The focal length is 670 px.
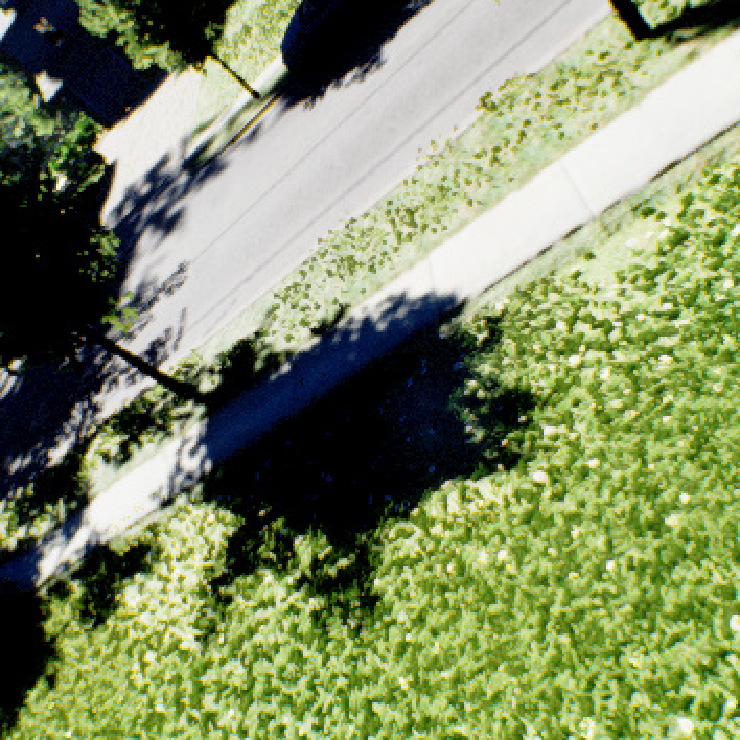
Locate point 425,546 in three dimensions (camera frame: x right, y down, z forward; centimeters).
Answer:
(40, 134, 542)

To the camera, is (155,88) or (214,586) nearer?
(214,586)

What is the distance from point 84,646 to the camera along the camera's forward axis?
8419mm

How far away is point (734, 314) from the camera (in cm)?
464

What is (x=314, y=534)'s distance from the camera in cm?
646

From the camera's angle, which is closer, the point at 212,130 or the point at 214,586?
the point at 214,586

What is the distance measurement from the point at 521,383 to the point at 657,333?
1136 mm

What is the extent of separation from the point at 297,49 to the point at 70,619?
42.1ft

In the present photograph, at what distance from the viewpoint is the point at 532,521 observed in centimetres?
486

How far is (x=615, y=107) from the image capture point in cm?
683

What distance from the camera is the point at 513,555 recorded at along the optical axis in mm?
4740

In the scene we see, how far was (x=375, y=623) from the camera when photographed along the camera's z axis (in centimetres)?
530

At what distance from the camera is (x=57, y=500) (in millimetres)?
12203

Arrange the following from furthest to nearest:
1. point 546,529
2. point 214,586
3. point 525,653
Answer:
point 214,586
point 546,529
point 525,653

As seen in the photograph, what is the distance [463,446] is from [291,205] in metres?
7.73

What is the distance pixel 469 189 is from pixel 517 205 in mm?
997

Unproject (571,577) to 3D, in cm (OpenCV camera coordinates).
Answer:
(119, 122, 430)

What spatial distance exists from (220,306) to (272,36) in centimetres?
1407

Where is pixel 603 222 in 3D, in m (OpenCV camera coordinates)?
(2.07, -1.36, 6.10)

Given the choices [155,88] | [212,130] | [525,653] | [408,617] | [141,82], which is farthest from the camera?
[141,82]

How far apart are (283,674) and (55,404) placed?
1301 centimetres

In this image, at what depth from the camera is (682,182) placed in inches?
226

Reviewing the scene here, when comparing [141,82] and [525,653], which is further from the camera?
[141,82]
